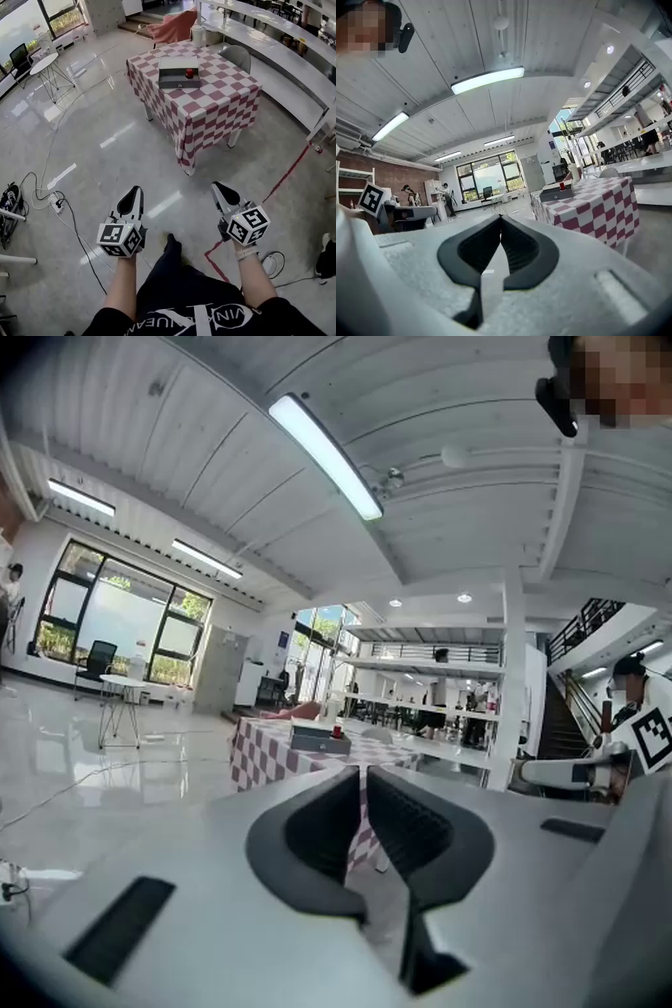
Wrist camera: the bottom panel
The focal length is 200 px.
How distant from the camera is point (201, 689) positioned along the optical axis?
3.812 meters

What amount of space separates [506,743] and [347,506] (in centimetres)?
288.2

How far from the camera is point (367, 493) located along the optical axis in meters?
1.242

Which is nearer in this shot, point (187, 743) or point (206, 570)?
point (187, 743)

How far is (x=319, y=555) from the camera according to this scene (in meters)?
2.732

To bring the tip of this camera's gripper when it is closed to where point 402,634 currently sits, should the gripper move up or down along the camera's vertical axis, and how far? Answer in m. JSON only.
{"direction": "up", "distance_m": 0.531}

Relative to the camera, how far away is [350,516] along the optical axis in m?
1.694

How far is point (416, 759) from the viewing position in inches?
35.50

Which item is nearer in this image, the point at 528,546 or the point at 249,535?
the point at 528,546

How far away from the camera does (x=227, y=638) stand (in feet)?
13.656

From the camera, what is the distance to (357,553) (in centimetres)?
250.7

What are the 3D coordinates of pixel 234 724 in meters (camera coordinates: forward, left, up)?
(3.673, 1.999, -1.028)

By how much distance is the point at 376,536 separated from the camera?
1982 millimetres

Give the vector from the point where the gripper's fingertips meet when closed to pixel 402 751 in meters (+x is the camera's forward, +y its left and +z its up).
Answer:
(0.833, -0.311, -0.359)

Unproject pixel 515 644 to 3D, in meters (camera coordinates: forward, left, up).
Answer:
(1.632, -1.917, 0.311)

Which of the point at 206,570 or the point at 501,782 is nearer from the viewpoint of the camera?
the point at 501,782

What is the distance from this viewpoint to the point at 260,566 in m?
3.004

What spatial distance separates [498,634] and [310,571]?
2973 millimetres

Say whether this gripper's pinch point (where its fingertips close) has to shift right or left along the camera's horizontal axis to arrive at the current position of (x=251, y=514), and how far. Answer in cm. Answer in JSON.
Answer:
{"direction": "left", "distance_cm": 113.2}

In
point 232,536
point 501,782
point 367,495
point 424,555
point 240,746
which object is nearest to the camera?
point 240,746

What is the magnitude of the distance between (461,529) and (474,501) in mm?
382

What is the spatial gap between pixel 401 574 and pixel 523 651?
189.3 centimetres

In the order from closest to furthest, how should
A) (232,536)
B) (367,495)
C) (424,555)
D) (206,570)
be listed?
1. (367,495)
2. (424,555)
3. (232,536)
4. (206,570)

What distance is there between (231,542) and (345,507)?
6.237 feet

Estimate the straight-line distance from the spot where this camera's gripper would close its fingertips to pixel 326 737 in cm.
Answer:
81.7

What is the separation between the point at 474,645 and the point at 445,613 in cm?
545.6

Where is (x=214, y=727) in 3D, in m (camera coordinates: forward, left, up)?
(3.189, 2.128, -0.959)
